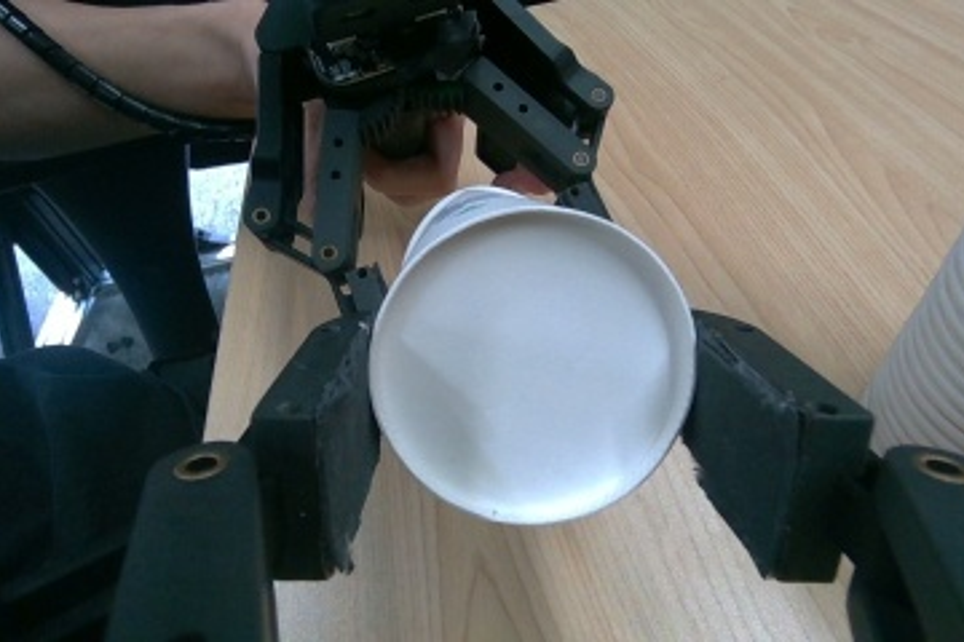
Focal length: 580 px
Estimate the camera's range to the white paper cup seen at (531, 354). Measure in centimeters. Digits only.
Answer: 9.2
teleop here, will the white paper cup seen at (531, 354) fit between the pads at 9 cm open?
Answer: Yes.
